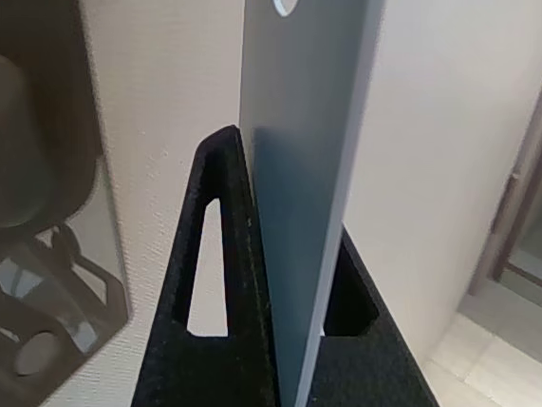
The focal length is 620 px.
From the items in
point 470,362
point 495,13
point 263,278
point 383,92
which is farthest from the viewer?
point 470,362

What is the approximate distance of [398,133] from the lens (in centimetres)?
47.2

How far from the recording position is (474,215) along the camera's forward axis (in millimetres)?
903

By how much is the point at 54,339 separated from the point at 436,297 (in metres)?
0.768

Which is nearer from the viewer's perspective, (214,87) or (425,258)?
(214,87)

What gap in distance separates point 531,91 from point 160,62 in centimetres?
75.0

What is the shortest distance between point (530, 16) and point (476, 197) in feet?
0.825

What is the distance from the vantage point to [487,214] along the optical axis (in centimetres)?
100.2

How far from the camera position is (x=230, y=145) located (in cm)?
13.0

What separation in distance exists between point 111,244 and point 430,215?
495mm

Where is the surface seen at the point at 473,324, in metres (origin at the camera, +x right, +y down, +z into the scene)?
(0.361, 0.218, 1.183)

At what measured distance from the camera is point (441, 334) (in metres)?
1.147

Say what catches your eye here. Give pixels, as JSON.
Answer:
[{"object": "sign", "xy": [313, 71]}]

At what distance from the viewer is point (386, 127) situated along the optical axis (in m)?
0.447

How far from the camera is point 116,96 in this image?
210mm

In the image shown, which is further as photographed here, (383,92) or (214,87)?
(383,92)

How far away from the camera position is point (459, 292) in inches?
44.26

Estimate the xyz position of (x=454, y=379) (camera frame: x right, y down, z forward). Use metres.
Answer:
(0.303, 0.296, 1.099)
